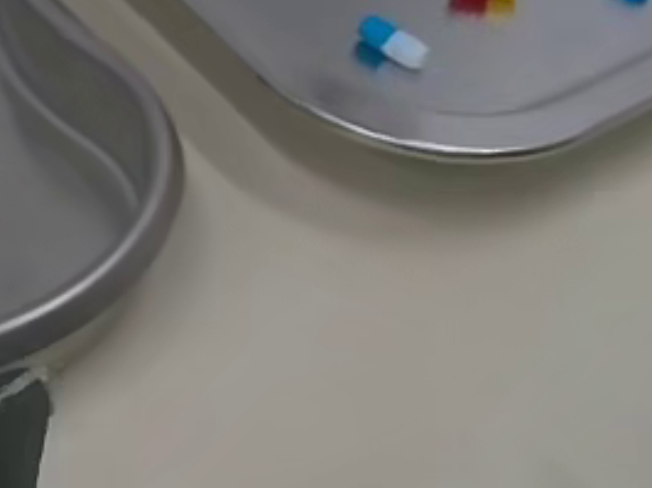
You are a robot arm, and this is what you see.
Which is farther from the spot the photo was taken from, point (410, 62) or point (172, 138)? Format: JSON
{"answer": "point (410, 62)"}

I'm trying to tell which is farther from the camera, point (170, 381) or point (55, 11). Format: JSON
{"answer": "point (55, 11)"}

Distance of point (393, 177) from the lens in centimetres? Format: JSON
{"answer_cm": 21.4}

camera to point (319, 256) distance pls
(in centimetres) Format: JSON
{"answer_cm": 19.4}

